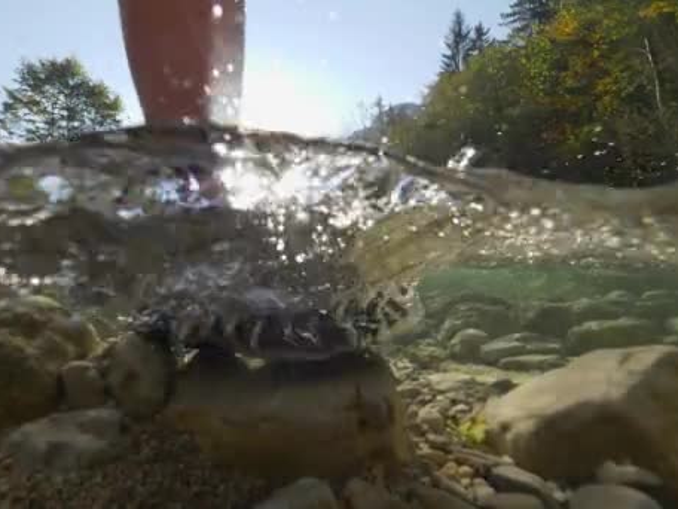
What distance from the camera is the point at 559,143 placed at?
15223 mm

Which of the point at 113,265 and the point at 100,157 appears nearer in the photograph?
the point at 100,157

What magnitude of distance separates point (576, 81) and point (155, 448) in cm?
1713

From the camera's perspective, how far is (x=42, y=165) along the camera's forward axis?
164 cm

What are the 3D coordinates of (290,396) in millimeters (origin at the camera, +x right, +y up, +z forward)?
(-195, -563, 1944)

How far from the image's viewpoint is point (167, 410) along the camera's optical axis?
6.63 feet

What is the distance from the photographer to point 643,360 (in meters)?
2.46

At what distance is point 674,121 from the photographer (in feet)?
41.9

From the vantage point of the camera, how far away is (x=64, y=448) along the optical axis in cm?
176

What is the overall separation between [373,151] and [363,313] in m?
0.77

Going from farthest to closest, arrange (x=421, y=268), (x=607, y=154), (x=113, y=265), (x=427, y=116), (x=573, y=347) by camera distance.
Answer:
(x=427, y=116) → (x=607, y=154) → (x=573, y=347) → (x=421, y=268) → (x=113, y=265)

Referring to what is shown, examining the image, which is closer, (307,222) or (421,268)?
(307,222)

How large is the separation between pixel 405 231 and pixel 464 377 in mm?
2073

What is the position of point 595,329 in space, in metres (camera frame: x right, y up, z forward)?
(3.21, -0.95, 6.53)

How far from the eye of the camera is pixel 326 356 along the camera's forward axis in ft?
6.89

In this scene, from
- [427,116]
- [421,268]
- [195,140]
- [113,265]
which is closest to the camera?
[195,140]

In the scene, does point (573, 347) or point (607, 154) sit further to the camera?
point (607, 154)

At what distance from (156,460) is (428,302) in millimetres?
7906

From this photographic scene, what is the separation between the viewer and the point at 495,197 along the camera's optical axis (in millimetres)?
2204

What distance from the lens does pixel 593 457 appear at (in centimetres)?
218

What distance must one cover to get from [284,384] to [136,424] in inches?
25.8

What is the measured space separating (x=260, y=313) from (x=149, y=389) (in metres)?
0.61

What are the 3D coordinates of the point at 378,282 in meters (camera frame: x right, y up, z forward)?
(0.19, -0.14, 2.51)
